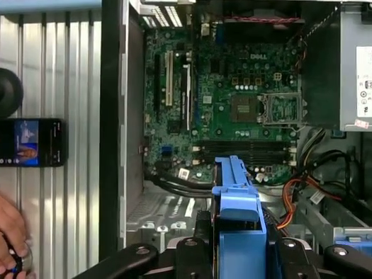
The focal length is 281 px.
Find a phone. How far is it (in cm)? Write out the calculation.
Location: (27, 143)
Opposite edges: (29, 119), (29, 166)
Size in pixels = 166 - 119 = 47 px
Physical size ≈ 7.8 cm
Distance = focal length * physical size / size in pixels = 281 * 7.8 / 47 = 46.6 cm
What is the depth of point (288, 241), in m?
0.115
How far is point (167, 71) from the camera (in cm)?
43.4
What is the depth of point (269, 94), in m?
0.436
